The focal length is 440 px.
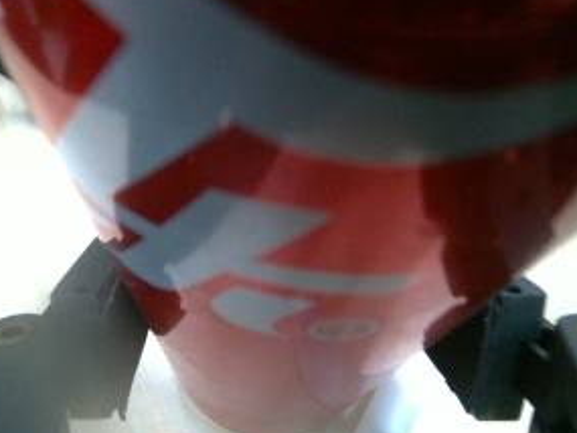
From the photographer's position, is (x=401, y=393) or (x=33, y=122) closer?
(x=401, y=393)

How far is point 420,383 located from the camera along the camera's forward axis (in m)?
0.13

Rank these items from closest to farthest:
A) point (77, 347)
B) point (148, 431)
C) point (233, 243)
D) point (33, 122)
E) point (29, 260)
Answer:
1. point (233, 243)
2. point (77, 347)
3. point (148, 431)
4. point (29, 260)
5. point (33, 122)

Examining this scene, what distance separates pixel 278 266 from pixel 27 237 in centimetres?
14.3

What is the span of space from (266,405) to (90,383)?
3.2cm

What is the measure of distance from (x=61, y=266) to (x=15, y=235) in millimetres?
24

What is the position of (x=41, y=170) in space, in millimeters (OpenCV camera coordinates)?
(-101, -19, 169)

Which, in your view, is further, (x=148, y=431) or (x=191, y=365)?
(x=148, y=431)

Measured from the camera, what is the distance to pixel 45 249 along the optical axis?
0.15 metres

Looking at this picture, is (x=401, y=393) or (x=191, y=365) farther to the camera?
(x=401, y=393)

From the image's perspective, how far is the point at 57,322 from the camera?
0.216ft

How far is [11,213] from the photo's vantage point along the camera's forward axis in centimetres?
15.8

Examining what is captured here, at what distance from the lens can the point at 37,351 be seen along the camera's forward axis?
5.8 cm

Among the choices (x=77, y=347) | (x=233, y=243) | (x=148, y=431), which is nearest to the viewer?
(x=233, y=243)

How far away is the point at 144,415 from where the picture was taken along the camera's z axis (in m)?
0.12

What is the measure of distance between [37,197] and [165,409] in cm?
9.7

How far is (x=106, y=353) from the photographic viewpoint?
2.72 inches

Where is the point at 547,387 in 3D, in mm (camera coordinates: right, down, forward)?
(39, 26, 71)

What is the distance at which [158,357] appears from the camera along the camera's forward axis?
133 millimetres

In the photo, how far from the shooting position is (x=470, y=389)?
79 millimetres

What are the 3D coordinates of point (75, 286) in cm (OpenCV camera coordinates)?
(-3.7, 1.2, 7.3)

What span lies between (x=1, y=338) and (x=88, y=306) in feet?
0.04

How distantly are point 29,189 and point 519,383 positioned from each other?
17.0cm
